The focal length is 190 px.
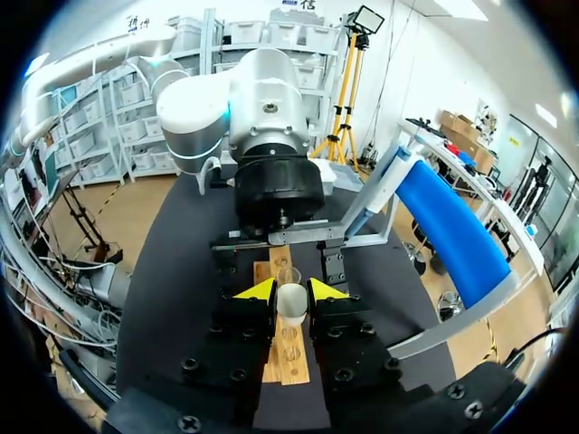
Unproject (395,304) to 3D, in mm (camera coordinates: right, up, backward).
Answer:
(220, -200, -332)

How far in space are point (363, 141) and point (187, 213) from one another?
254.2cm

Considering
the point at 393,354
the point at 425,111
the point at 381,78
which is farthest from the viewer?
the point at 425,111

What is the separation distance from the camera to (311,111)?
2052 mm

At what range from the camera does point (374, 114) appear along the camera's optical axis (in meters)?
2.167

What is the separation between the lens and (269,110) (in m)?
0.180

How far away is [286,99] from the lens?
0.618 ft

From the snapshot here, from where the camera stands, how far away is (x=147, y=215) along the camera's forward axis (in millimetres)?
1425

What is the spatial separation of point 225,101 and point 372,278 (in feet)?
1.413

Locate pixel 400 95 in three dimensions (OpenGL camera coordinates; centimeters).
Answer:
(148.3, 160.8, -197.7)

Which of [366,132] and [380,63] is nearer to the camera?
[380,63]

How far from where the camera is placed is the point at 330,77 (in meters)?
1.599

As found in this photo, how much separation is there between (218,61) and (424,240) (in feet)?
7.855

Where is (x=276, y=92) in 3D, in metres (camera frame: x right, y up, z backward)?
(-0.019, 0.135, -0.186)

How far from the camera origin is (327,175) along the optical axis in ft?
1.847

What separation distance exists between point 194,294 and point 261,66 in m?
0.404

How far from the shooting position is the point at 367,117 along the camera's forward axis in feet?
7.180

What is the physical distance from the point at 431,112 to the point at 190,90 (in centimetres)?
336.5

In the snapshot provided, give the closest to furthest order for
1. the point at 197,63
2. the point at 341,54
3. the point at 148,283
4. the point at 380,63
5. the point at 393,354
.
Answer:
the point at 393,354, the point at 148,283, the point at 341,54, the point at 197,63, the point at 380,63

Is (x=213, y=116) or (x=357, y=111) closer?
(x=213, y=116)

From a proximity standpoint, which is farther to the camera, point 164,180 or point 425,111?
point 425,111

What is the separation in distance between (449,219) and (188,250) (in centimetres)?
49.3

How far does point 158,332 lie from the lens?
0.237m
